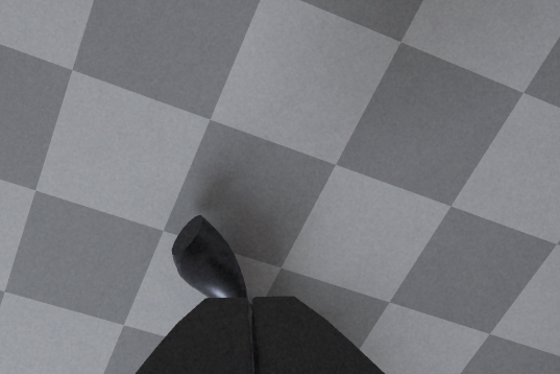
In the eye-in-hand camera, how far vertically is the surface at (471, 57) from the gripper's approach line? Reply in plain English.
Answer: I'd say 4.2 cm up.
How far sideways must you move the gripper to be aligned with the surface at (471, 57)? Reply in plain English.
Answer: Just about 4.5 cm right.
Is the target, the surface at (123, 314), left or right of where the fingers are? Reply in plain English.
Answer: Pretty sure it's left.
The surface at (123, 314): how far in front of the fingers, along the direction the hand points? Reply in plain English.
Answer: 2.3 cm ahead.
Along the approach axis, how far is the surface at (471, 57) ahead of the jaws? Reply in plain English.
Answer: About 2.4 cm along the axis.
